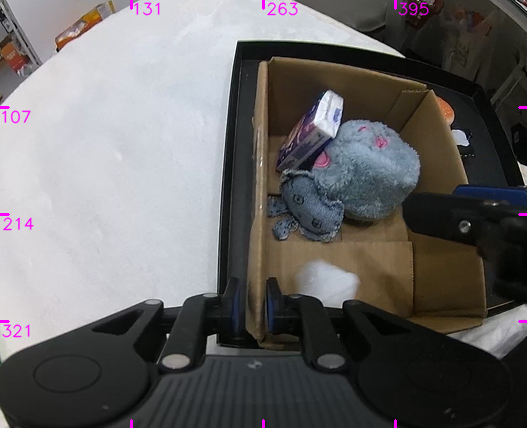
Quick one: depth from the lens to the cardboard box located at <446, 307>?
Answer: ~15.5 cm
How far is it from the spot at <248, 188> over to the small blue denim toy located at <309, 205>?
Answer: ~7.0 cm
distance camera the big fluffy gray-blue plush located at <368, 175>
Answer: ~18.1 cm
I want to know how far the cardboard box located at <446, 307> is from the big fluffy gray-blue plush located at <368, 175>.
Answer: ~11.8 cm
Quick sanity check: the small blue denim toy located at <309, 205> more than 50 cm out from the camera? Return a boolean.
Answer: false
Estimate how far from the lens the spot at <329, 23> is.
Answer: ~36.0 cm
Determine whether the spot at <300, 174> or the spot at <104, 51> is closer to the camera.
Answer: the spot at <300, 174>
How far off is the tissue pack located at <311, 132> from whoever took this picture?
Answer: ~18.4 cm
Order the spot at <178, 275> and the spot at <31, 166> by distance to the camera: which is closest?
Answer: the spot at <178, 275>
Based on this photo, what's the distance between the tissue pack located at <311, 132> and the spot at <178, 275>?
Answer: ~15.9 cm
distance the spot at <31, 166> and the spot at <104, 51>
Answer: ~24.8 cm
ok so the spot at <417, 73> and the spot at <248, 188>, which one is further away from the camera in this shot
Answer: the spot at <417, 73>
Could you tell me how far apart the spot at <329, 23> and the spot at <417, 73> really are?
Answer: ~17.3 cm
